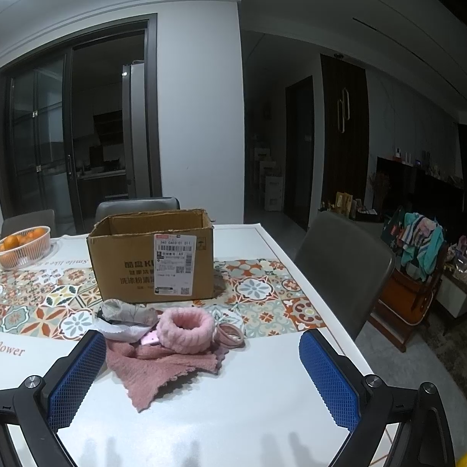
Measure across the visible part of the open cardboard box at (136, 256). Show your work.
Physical span ≈ 22.9 cm
Edges: (90, 259), (213, 252)
Span in the image = √((213 - 90)² + (259 - 252)²) = 123 px
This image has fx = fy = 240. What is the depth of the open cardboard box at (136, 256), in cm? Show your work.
Distance from the camera = focal length × physical span / span in the image = 240 × 22.9 / 123 = 44.7 cm
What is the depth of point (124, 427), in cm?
23.0
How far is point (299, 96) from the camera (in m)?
2.46
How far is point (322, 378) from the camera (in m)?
0.08
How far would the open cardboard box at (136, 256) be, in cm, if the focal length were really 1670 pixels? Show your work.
Distance from the camera = focal length × physical span / span in the image = 1670 × 22.9 / 123 = 310.9 cm
